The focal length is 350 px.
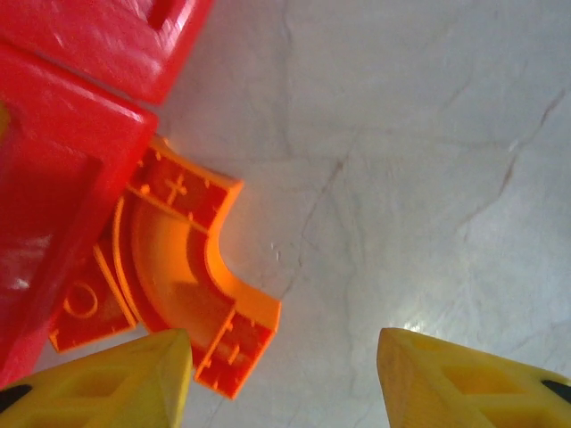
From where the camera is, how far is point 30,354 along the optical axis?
0.101 m

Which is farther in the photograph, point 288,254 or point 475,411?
point 288,254

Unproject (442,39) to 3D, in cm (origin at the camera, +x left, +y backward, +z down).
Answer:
(-4.9, -10.4, -5.3)

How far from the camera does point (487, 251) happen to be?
0.117 m

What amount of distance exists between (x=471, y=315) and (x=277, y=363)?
7.2cm

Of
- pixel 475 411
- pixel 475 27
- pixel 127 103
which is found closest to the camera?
pixel 475 411

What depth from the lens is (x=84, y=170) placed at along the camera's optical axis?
0.081 metres

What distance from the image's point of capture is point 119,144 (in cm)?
8.1

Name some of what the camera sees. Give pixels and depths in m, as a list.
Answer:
- red bins (53,169): 0.078 m
- orange arch brick (187,276): 0.113 m

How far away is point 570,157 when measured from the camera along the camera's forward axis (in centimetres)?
10.9

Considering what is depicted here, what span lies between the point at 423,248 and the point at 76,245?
106 millimetres

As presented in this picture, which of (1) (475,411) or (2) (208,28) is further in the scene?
(2) (208,28)

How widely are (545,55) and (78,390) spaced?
0.148 m

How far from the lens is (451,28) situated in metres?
0.103

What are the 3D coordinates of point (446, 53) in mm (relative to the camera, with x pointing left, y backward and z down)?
(-50, -105, -49)

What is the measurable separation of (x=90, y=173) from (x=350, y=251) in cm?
8.2

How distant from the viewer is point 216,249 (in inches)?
4.74

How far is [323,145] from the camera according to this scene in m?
0.113
